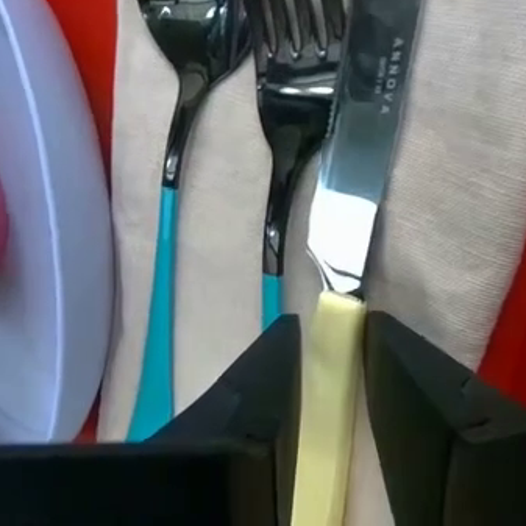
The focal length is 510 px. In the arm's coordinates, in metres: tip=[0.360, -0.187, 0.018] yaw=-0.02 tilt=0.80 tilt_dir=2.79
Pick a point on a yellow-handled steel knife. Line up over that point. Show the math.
Yellow-handled steel knife: at (347, 199)
Spot straight below the gripper: (333, 331)
Gap right in the picture ~ -0.001 m
Gap up in the picture ~ 0.029 m
Picture right, in the arm's axes = (cos(yaw), sin(yaw)) = (cos(-0.02), sin(-0.02)) = (1.000, -0.020)
Picture up, in the arm's axes = (-sin(yaw), cos(yaw)) = (0.020, 1.000)
Move = gap right * picture right + gap up * picture up = -0.001 * (1.000, -0.020) + 0.029 * (0.020, 1.000) = (0.000, 0.029) m
Goal = tip + move = (0.360, -0.187) + (0.000, 0.029) = (0.360, -0.158) m
Distance to move = sqrt(0.000**2 + 0.029**2) = 0.029 m
Lined up to begin with (within 0.02 m)? 0.029 >= 0.02, so no
